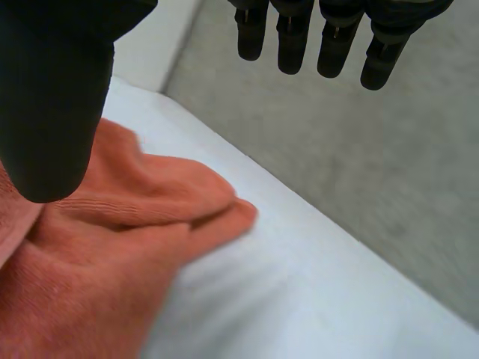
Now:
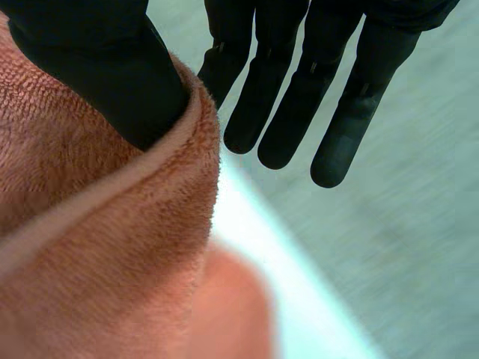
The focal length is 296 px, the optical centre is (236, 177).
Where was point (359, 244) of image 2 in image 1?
out of view
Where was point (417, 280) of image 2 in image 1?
out of view
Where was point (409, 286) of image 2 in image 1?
out of view
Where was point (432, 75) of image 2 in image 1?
out of view
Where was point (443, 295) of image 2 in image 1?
out of view
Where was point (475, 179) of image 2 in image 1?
out of view
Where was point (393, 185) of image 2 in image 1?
out of view
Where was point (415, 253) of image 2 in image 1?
out of view
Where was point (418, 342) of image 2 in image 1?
out of view
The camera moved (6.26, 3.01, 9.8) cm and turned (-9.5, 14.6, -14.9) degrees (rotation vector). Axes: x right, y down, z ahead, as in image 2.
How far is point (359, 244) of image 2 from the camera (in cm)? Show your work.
In image 1: out of view, so can't triangulate
Depth by eye ≈ 53.9 cm
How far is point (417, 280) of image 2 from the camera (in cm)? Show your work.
In image 1: out of view, so can't triangulate
Depth by eye ≈ 51.8 cm
